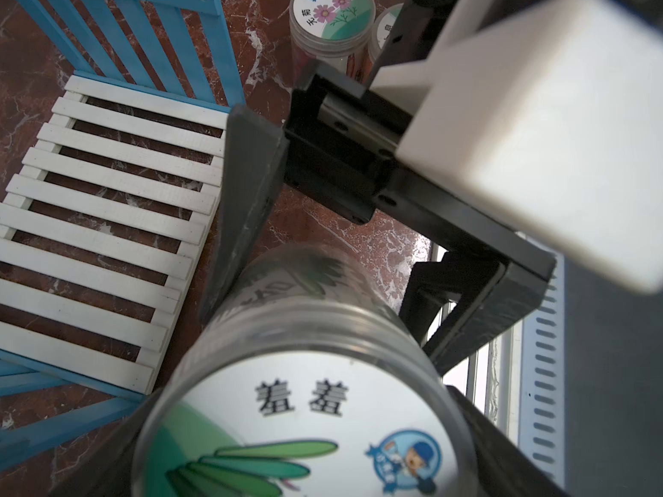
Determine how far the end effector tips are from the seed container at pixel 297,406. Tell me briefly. Something like 0.037 m.
